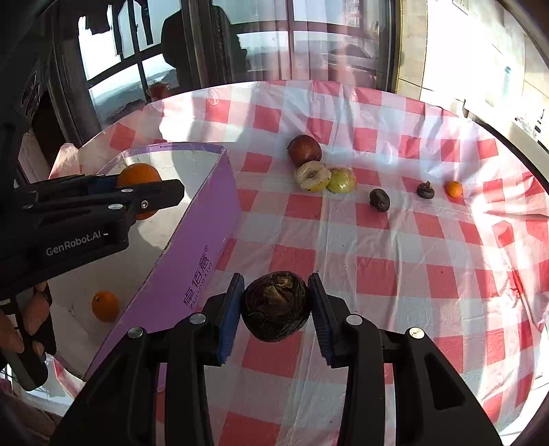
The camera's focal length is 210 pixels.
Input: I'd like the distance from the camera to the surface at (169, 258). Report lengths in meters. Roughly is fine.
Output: Maybe 0.16 m.
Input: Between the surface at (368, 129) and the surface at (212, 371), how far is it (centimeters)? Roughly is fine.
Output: I get 50 cm.
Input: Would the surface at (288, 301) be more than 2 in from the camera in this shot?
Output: Yes
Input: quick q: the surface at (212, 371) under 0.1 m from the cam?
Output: No
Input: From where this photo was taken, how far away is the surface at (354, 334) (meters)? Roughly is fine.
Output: It's roughly 0.07 m from the lens.
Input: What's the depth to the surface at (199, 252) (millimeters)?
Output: It's roughly 214 mm from the lens.
